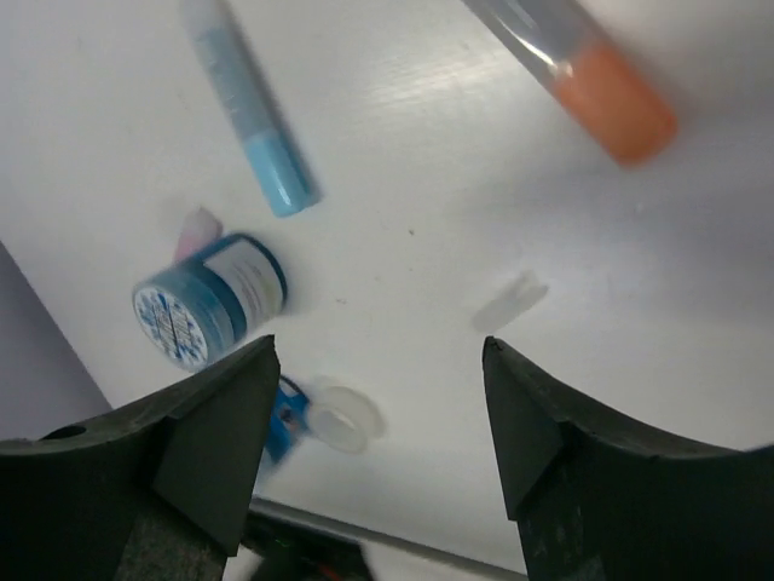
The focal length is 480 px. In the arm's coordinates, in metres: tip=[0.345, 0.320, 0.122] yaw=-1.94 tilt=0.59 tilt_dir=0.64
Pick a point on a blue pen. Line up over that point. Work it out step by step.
Blue pen: pixel (221, 51)
Spot straight below the gripper: (496, 224)
Offset right in the picture ≈ -0.147 m
Offset up in the picture ≈ 0.069 m
Picture right, in the arm's axes = (cos(yaw), sin(yaw)) = (cos(-1.94), sin(-1.94)) = (-0.361, -0.933)
Picture up, in the arm's axes = (-sin(yaw), cos(yaw)) = (0.933, -0.361)
Move = offset right × picture right + offset up × picture up = -0.147 × (-0.361, -0.933) + 0.069 × (0.933, -0.361) = (0.117, 0.112) m
New position = tip + move = (0.345, 0.320) + (0.117, 0.112) = (0.462, 0.432) m
Length of the move = √(0.117² + 0.112²) = 0.162 m
Lined up before the move (within 0.02 m)? 0.162 ≥ 0.02, so no
